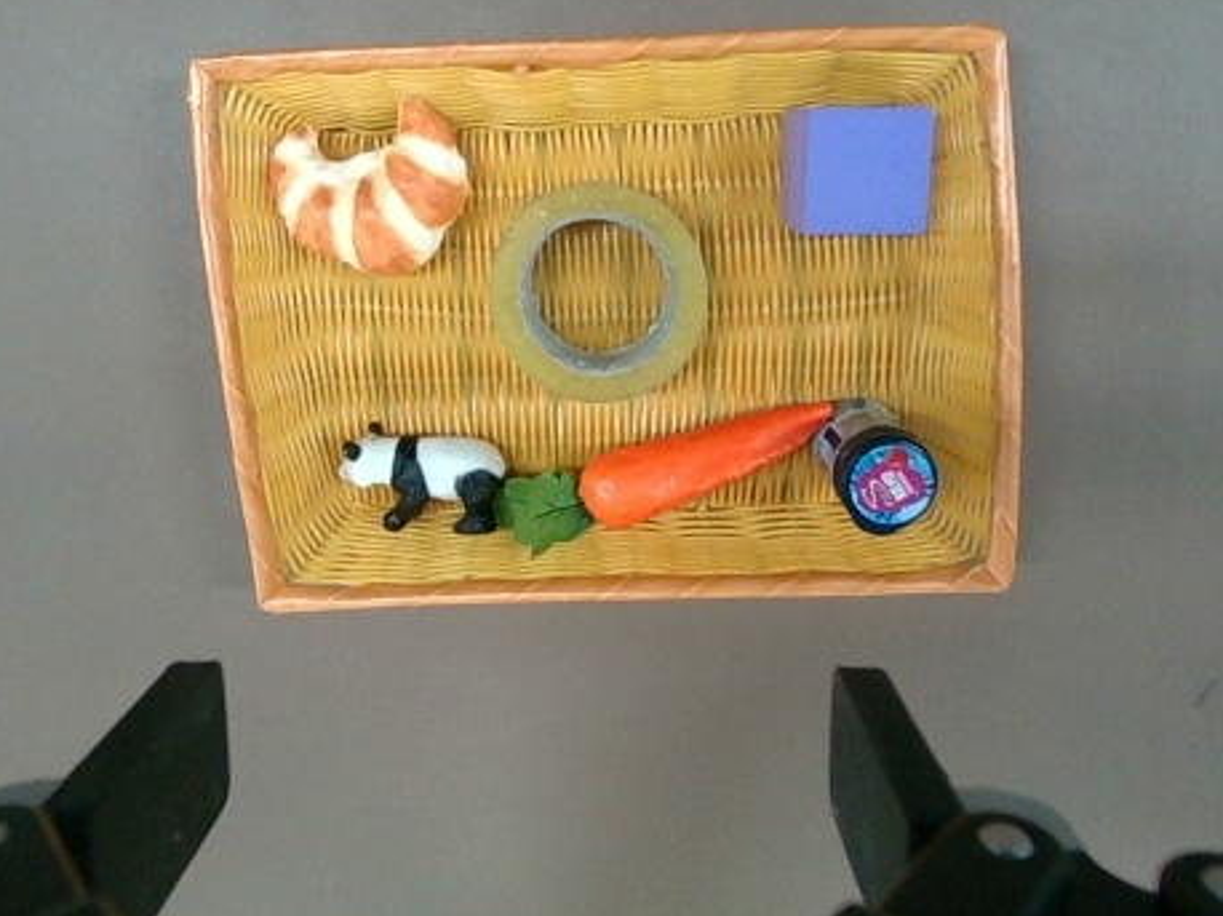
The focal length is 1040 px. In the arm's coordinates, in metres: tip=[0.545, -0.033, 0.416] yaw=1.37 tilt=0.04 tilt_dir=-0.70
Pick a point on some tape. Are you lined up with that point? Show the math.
Tape: at (575, 372)
Where the gripper would land: (588, 369)
Offset right in the picture ≈ -0.007 m
Offset up in the picture ≈ -0.001 m
Picture right, in the arm's axes = (cos(yaw), sin(yaw)) = (cos(1.37), sin(1.37)) = (0.199, 0.980)
Picture up, in the arm's axes = (-sin(yaw), cos(yaw)) = (-0.980, 0.199)
Move = offset right * picture right + offset up * picture up = -0.007 * (0.199, 0.980) + (-0.001) * (-0.980, 0.199) = (0.000, -0.007) m
Goal = tip + move = (0.545, -0.033) + (0.000, -0.007) = (0.545, -0.040) m
Distance to move = sqrt(0.000^2 + (-0.007)^2) = 0.007 m
Lined up (within 0.02 m)? 0.007 < 0.02, so yes
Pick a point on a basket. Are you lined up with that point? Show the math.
Basket: at (909, 324)
Where the gripper would land: (588, 369)
Offset right in the picture ≈ 0.174 m
Offset up in the picture ≈ 0.016 m
Picture right, in the arm's axes = (cos(yaw), sin(yaw)) = (cos(1.37), sin(1.37)) = (0.199, 0.980)
Picture up, in the arm's axes = (-sin(yaw), cos(yaw)) = (-0.980, 0.199)
Move = offset right * picture right + offset up * picture up = 0.174 * (0.199, 0.980) + 0.016 * (-0.980, 0.199) = (0.019, 0.174) m
Goal = tip + move = (0.545, -0.033) + (0.019, 0.174) = (0.564, 0.141) m
Distance to move = sqrt(0.019^2 + 0.174^2) = 0.175 m
Lined up (within 0.02 m)? 0.175 >= 0.02, so no
